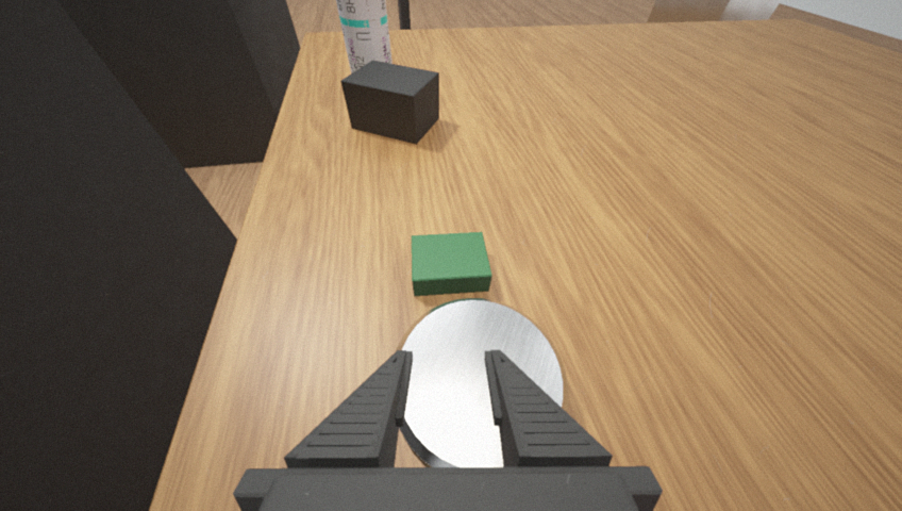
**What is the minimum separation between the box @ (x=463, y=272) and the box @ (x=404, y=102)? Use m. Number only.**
0.150

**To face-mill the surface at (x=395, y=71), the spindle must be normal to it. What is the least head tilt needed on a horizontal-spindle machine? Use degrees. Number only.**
90

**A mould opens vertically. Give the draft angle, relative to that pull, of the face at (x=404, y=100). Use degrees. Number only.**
1

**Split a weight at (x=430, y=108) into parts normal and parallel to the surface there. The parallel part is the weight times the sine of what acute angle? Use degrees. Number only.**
90

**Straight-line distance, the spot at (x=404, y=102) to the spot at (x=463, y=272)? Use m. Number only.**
0.195

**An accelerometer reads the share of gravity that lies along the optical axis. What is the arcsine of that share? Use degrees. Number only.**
51

